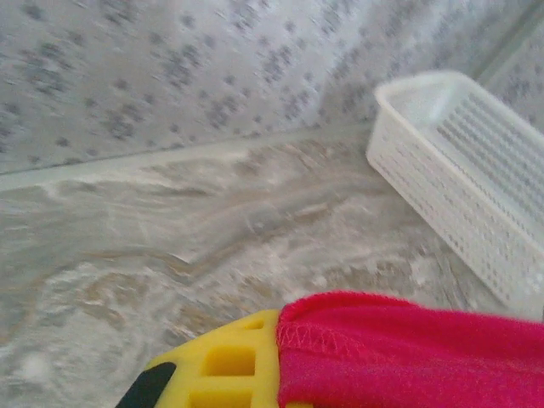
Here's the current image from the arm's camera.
Query: Tell me which of the stitched hem near 316,339 and the basket near 477,170 sits nearer to the lens.
Result: stitched hem
Query: camera to the spot at pixel 433,142 distance pls
Use inches. Digits only.
Result: 23.1
Query: How far does the spot at pixel 47,257 lie from the point of view of this shot in inches? Digits only.
Result: 10.9
Query: Checking: how far is the spot at pixel 325,74 from my camera right now in inches? Digits only.
Result: 17.7
Query: Verify: the spot at pixel 409,42 has smaller depth from the camera than the spot at pixel 482,164.
Result: Yes
Query: Checking: how far is the spot at pixel 421,123 from my camera right now in inches? Digits only.
Result: 22.7
